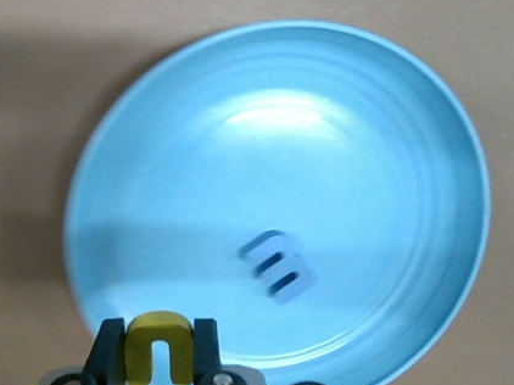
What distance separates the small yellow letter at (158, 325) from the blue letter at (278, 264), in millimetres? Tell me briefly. Roughly 104 millimetres.
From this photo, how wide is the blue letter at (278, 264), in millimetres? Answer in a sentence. I'd say 26 millimetres.
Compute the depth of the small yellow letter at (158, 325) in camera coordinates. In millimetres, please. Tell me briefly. Roughly 146 millimetres.
